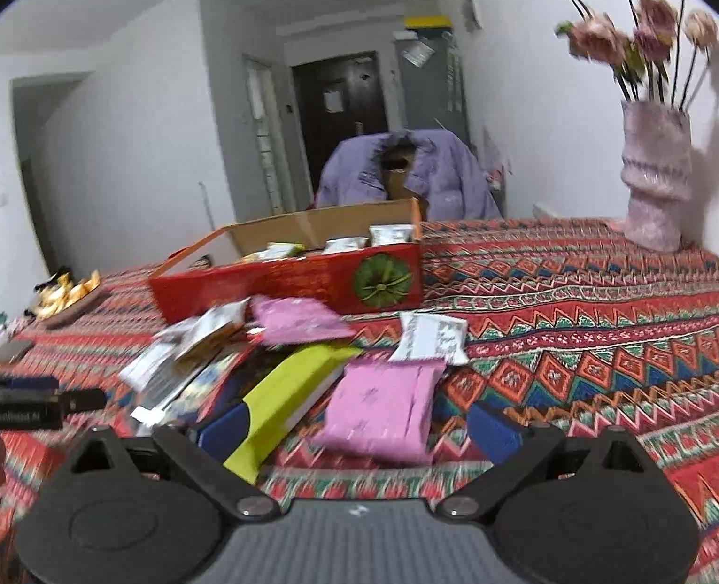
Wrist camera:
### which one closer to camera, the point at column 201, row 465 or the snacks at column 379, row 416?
The point at column 201, row 465

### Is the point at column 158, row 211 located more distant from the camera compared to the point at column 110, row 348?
Yes

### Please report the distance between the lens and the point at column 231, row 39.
About 2.53 meters

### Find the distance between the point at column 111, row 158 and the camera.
About 2.55 meters

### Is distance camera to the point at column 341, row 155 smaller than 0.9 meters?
No

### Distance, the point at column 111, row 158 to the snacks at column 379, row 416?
About 3.63 meters

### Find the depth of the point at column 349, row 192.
About 1.21 meters

